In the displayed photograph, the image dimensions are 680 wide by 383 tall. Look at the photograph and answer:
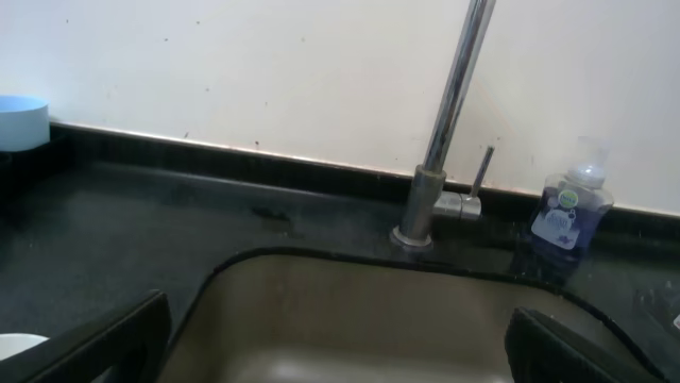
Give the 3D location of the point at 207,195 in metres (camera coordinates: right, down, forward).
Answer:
(-0.171, 0.000, 0.453)

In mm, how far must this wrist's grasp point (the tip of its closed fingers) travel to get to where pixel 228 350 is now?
223

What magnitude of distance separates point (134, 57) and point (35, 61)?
0.129 m

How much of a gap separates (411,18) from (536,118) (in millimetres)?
218

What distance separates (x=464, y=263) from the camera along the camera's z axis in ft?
1.348

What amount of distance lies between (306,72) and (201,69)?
135mm

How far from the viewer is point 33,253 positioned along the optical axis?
0.322 m

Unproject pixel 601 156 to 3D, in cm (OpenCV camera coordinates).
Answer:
(37.6, -5.4, 49.3)

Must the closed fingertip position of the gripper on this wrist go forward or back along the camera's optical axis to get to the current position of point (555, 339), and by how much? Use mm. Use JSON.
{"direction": "back", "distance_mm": 22}

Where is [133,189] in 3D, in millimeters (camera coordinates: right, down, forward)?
(-262, -6, 441)

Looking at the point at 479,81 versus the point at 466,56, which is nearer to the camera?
the point at 466,56

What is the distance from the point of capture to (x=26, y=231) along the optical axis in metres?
0.346

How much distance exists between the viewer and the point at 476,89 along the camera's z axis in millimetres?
455

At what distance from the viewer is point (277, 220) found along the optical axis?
1.390 ft

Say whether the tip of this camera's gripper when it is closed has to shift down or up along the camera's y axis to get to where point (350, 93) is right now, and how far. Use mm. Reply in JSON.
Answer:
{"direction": "up", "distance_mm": 168}

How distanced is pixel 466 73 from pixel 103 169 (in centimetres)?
47.6

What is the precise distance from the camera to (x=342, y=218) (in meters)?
0.449

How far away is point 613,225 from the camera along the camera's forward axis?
1.737 feet

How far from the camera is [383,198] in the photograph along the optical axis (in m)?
0.501

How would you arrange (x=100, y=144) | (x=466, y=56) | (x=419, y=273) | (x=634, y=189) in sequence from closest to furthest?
(x=466, y=56) < (x=419, y=273) < (x=100, y=144) < (x=634, y=189)

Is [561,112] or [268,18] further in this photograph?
[561,112]

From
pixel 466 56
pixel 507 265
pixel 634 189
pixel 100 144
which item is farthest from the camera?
pixel 634 189

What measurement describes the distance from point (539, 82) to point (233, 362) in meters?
0.479

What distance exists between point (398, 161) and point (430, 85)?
0.109 metres

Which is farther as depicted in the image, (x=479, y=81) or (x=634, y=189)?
(x=634, y=189)

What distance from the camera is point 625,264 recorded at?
1.514 ft

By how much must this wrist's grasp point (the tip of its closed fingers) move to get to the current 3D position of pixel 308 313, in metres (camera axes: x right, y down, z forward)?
(-0.029, 0.077, 0.230)
